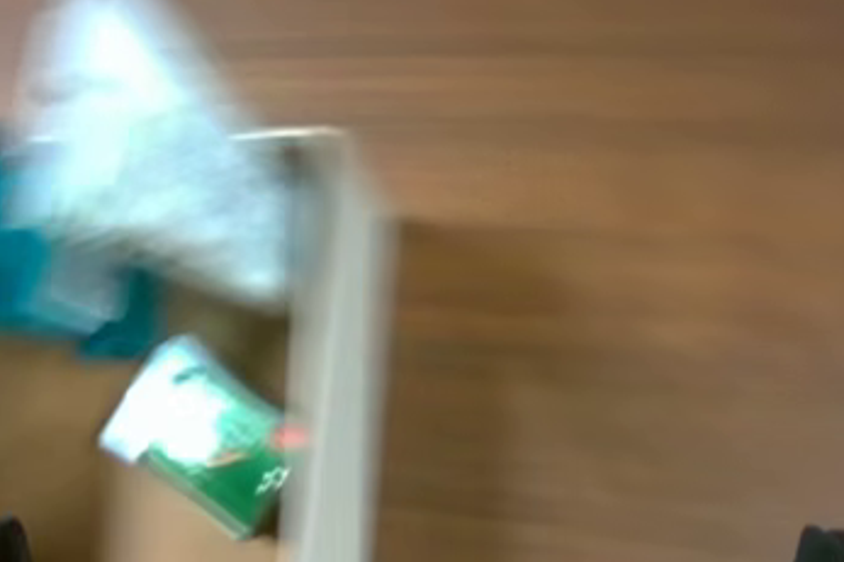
Say the white squeeze tube is blown rightward. Does it drift toward the edge or the middle of the image?
The middle.

Cropping in from just one edge, from which edge, bottom or top, would the green soap packet near 188,429 survive longer than the white squeeze tube?
Top.

In a right-to-left scan of the image, is the white squeeze tube met after or before the midpoint?
After.

Suppose the green soap packet near 188,429 gets bumped rightward in the photo. Does that move it toward the centre?
Yes.

